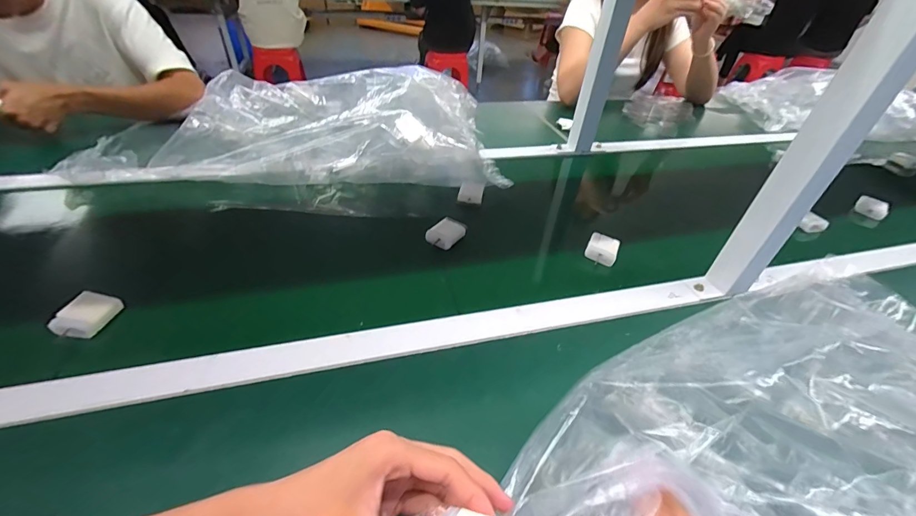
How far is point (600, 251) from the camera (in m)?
0.58
